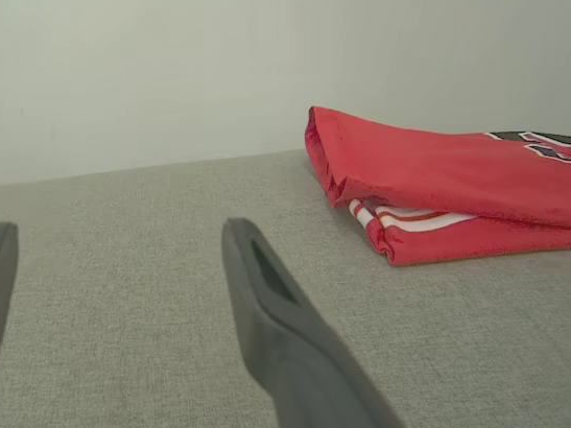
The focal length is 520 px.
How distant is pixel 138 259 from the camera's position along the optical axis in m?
0.321

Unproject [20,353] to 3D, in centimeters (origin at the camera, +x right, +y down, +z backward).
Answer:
(-13.5, 7.3, -24.3)

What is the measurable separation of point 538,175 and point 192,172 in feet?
0.813

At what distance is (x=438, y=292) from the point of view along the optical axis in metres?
0.307

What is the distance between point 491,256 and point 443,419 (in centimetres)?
12.7

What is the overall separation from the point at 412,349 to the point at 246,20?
452mm

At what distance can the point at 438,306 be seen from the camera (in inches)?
11.70

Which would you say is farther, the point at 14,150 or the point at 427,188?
the point at 14,150

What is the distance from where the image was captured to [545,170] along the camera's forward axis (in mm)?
380

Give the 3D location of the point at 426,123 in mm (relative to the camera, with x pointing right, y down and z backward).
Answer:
(166, -111, -703)

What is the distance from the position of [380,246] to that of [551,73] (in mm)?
492

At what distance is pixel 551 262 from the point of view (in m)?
0.337

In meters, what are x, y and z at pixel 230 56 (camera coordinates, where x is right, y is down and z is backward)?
(-0.064, -0.186, -0.615)

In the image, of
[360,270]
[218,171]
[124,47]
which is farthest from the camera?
[124,47]

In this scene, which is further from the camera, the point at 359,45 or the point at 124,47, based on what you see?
the point at 359,45

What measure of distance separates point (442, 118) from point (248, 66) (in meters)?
0.248

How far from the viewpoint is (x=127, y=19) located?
570mm

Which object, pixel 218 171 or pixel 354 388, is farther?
pixel 218 171

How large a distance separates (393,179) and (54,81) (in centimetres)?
43.0

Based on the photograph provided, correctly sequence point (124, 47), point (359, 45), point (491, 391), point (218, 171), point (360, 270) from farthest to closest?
point (359, 45), point (124, 47), point (218, 171), point (360, 270), point (491, 391)

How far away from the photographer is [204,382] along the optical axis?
0.791ft

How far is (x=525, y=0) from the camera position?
2.182ft

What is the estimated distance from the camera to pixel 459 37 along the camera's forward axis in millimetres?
667
